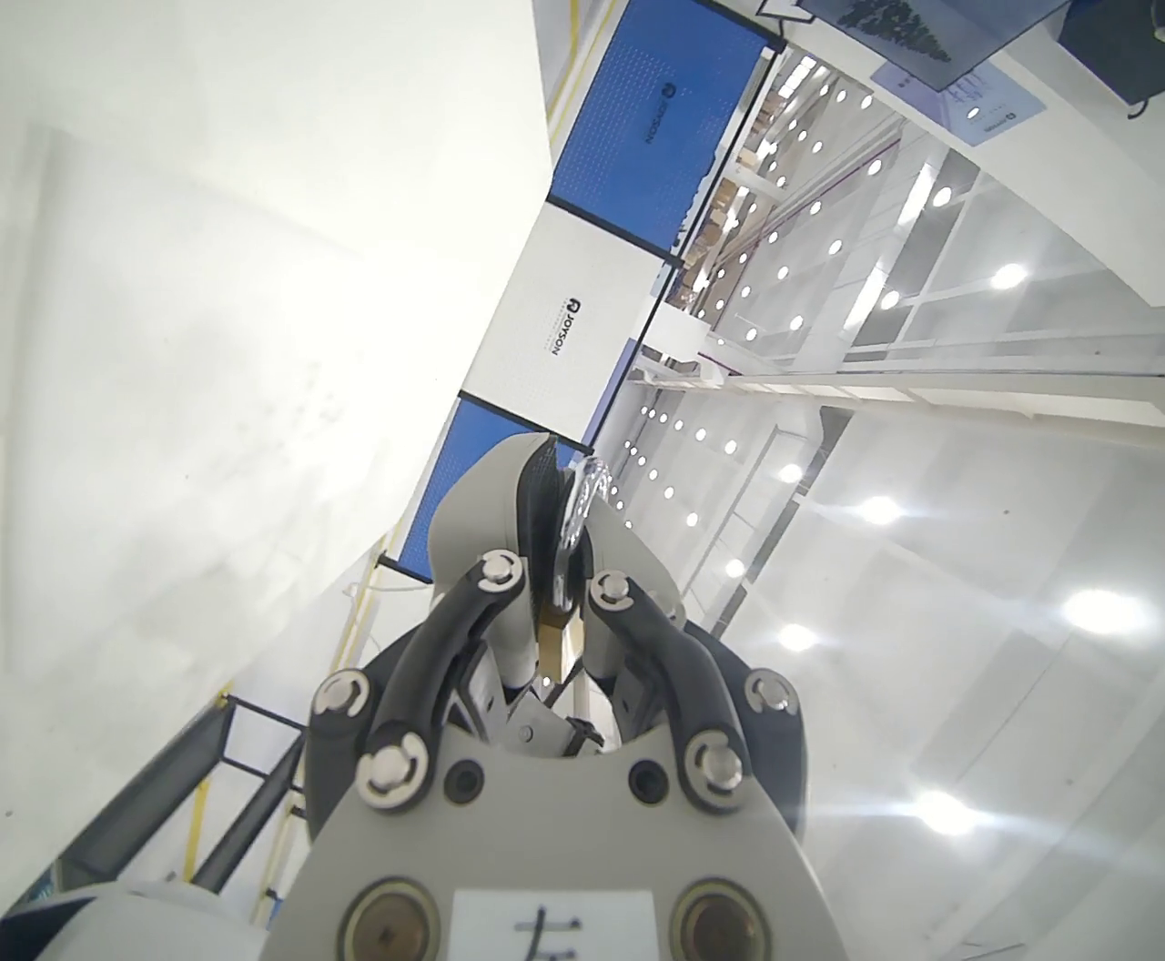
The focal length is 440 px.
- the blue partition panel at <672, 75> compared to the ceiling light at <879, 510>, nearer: the blue partition panel
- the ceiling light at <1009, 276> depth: 248 inches
